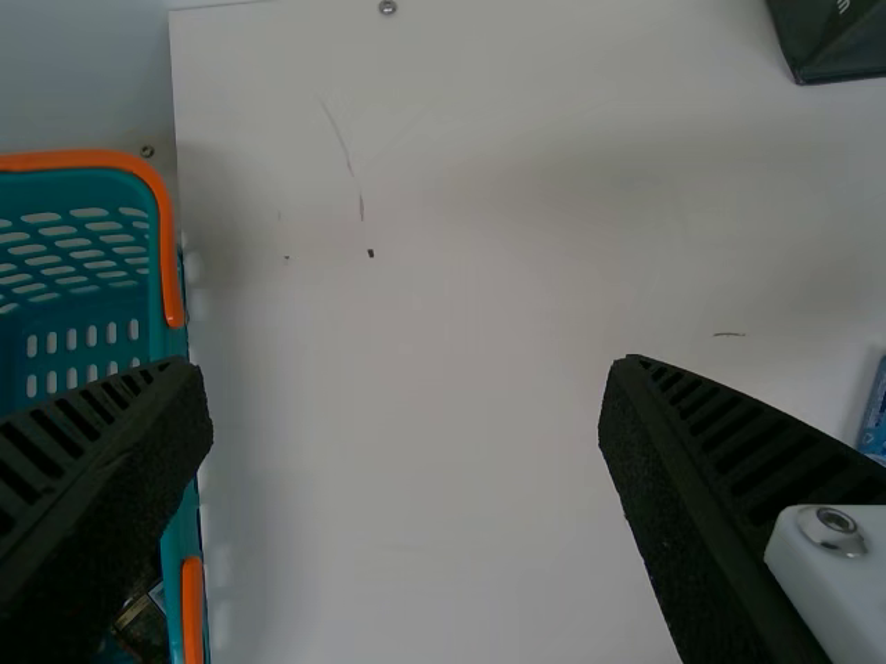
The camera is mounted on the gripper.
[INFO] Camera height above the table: 14.1 inches.
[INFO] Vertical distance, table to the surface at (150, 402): 10.3 inches.
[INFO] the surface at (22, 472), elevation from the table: 10.9 inches.
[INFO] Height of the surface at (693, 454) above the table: 10.8 inches.
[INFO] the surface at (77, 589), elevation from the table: 11.0 inches.
